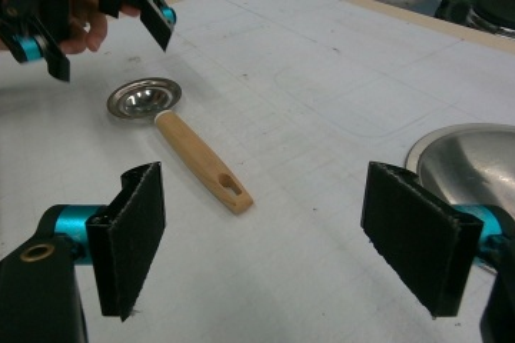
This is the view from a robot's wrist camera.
point-to-point distance the wooden handle seen at x=200, y=159–the scoop seen at x=146, y=97: 5.2 inches.
gripper opening for the wooden handle: 0.8 inches.
farther object (the wooden handle | the scoop seen at x=146, y=97): The scoop.
